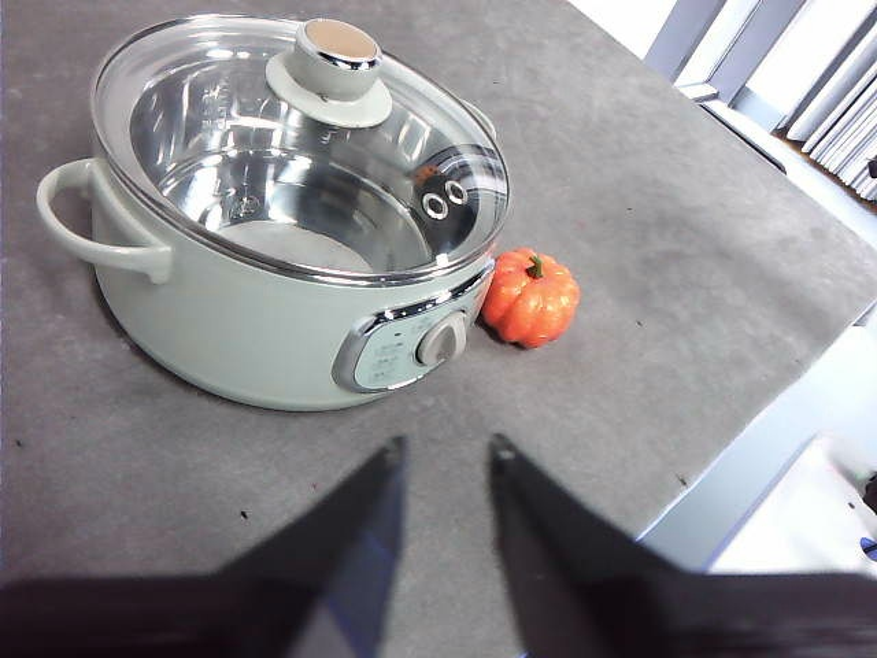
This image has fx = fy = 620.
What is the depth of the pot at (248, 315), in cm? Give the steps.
True size ≈ 23.4 cm
Opposite edges: (90, 112), (479, 309)
Size in the image = sqrt((479 - 90)^2 + (309 - 112)^2) = 436 px
Distance = focal length * true size / size in the image = 620 * 23.4 / 436 = 33.3 cm
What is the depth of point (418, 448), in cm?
41.9
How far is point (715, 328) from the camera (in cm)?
61.4
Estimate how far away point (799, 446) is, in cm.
53.7
